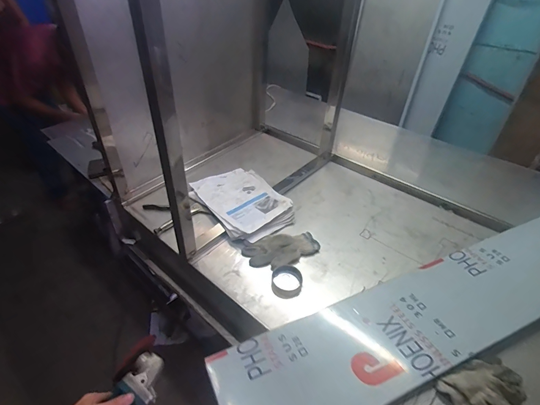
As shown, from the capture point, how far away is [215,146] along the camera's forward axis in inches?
52.03

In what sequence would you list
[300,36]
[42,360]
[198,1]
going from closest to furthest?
1. [198,1]
2. [42,360]
3. [300,36]

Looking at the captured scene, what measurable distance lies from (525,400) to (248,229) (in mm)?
687

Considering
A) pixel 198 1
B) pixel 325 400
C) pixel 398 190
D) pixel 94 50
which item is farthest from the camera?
pixel 398 190

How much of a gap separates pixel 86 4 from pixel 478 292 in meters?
1.175

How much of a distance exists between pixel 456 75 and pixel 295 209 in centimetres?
124.1

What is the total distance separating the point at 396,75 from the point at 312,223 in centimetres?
123.8

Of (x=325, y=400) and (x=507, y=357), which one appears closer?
(x=325, y=400)

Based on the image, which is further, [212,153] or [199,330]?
[199,330]

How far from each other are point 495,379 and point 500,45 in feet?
5.184

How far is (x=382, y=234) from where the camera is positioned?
1011 mm

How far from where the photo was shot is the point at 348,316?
75.9cm

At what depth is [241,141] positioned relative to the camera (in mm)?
1383

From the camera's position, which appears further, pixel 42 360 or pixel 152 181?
pixel 42 360

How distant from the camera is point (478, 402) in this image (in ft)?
2.105

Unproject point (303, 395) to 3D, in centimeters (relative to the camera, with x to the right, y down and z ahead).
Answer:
(6.1, 36.8, 62.3)

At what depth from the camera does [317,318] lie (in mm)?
748

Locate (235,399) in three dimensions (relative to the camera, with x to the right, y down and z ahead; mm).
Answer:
(-68, 376, 612)

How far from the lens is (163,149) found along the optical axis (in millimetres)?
690

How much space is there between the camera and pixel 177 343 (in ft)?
5.098

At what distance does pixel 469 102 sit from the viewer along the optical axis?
1854 millimetres

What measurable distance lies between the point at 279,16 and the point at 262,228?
1718mm

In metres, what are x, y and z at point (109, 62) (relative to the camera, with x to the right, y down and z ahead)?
(-0.467, -0.406, 0.898)
